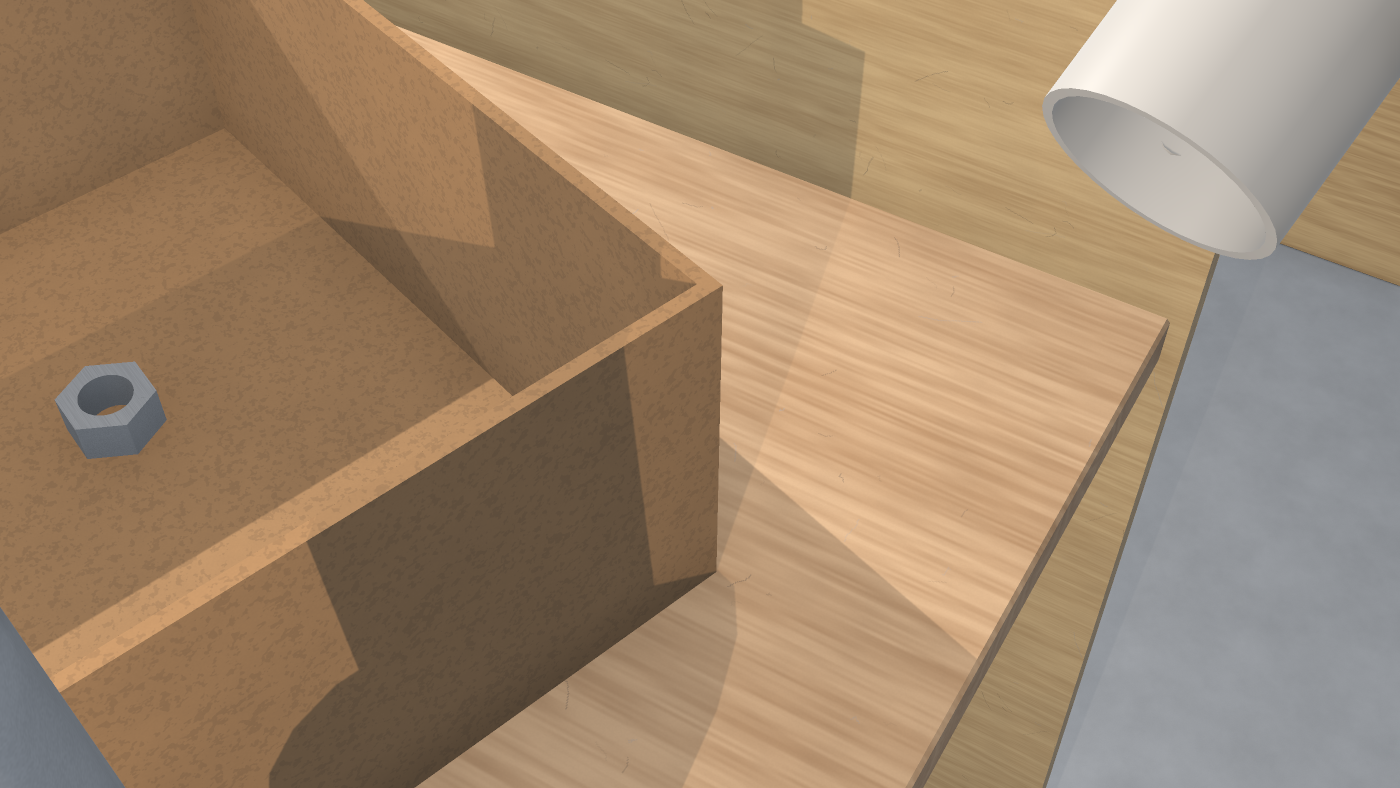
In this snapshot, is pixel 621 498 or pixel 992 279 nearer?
pixel 621 498

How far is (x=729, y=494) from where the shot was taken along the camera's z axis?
0.73m

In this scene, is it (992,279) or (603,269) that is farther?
(992,279)

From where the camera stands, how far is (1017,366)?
78.8 centimetres

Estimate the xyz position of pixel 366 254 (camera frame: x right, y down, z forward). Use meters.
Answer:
(-0.166, -0.069, 0.826)

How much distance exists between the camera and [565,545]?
2.002 feet

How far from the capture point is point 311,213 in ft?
2.80

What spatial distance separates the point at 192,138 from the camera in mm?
888

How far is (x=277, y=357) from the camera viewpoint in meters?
0.79

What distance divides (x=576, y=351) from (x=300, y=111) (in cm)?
21.3

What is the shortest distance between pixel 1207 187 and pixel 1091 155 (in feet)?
0.10

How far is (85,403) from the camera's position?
74.9 centimetres

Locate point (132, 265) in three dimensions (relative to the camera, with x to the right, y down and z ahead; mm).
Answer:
(-283, -64, 827)

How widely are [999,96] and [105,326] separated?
1.442ft

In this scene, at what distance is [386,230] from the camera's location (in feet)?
2.59

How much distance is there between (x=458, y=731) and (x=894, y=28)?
38.1 centimetres

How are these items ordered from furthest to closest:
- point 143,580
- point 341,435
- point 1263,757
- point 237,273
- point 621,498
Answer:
point 1263,757, point 237,273, point 341,435, point 143,580, point 621,498

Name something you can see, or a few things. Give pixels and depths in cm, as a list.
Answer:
- nut (103,395): 75.7 cm
